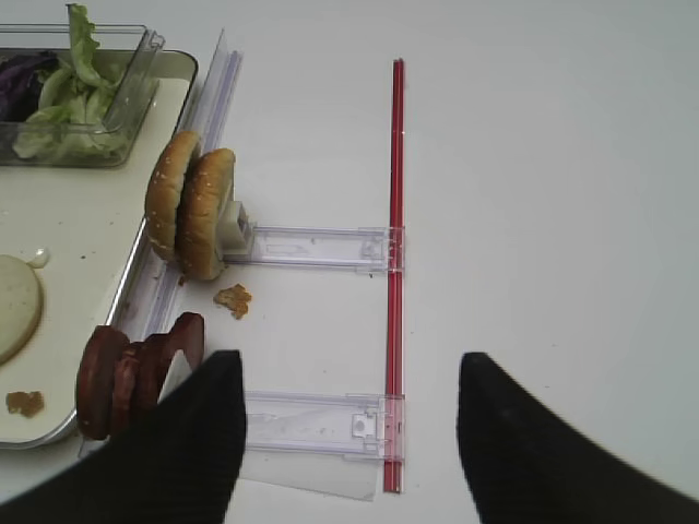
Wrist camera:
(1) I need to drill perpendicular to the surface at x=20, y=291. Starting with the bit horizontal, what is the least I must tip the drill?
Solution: 83°
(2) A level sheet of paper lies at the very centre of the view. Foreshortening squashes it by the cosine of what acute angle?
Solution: 33°
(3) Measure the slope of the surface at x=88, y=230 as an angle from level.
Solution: 1°
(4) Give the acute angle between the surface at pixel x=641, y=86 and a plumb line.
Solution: 90°
